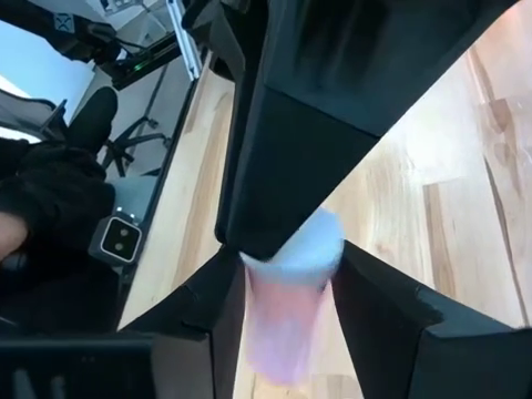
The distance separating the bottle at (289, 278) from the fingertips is 1.9 cm.
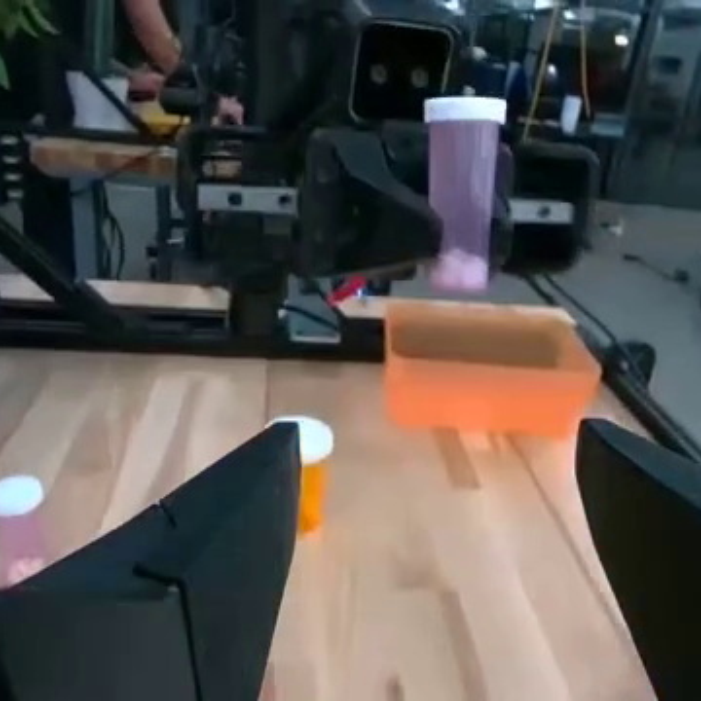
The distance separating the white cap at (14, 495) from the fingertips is 31.1 cm.
